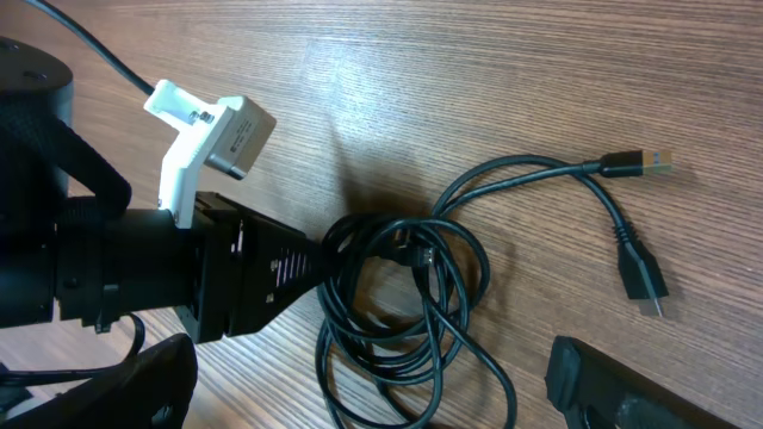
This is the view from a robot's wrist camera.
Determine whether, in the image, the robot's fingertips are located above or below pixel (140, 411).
above

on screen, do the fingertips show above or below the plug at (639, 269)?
below

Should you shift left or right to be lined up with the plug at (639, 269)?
right

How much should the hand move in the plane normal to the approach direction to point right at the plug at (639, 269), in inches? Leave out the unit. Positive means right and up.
5.6, -1.7

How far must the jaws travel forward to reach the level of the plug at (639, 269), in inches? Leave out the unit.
4.2

